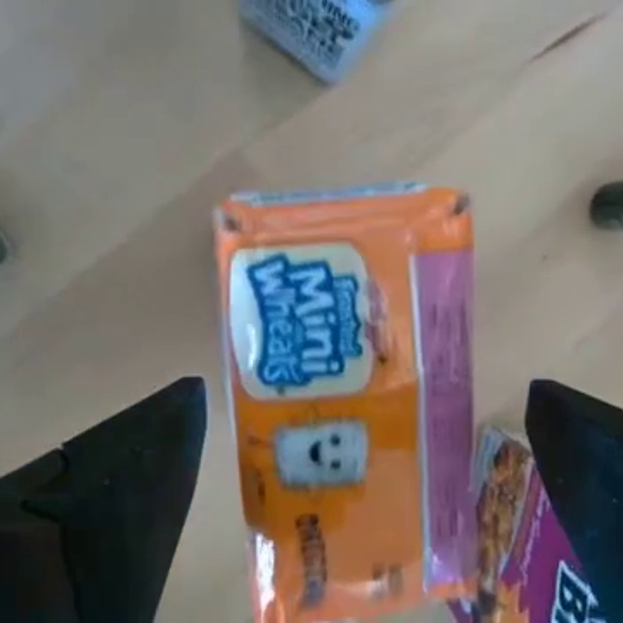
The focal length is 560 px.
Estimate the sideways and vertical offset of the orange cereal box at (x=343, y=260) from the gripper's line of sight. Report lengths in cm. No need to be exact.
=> left by 1 cm, then up by 3 cm
